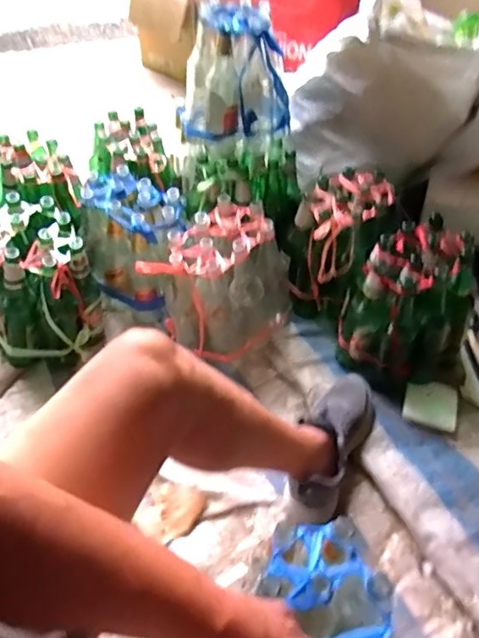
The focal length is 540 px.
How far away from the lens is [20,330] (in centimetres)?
103.6

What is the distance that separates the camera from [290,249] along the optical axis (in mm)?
1149

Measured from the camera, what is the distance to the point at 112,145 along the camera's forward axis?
4.037 ft

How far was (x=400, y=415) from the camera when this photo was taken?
1040 millimetres

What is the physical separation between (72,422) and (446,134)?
43.51 inches

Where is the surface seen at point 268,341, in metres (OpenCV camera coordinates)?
(0.060, 0.045, 1.113)

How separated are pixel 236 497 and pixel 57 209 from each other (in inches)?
24.41

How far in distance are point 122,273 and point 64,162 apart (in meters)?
0.267

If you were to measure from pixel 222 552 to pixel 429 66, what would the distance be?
102.4 centimetres

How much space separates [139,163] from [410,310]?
2.210 ft

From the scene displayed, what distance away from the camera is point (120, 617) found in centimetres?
40.5

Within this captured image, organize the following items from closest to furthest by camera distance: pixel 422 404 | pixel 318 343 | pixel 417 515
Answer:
pixel 417 515 → pixel 422 404 → pixel 318 343

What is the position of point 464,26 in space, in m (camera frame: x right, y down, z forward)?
(0.560, -0.729, 1.313)

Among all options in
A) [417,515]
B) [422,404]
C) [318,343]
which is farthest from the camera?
[318,343]

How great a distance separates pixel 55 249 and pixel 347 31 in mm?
808

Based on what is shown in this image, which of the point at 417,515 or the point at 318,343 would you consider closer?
the point at 417,515

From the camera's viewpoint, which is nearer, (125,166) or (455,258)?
(455,258)

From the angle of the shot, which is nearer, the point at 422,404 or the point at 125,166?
the point at 422,404

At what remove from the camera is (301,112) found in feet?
4.080

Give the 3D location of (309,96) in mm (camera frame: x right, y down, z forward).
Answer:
(160, -508, 1214)

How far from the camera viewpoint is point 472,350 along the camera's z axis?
1.148m

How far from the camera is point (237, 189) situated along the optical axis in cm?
114.7

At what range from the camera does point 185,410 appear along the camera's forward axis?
578mm
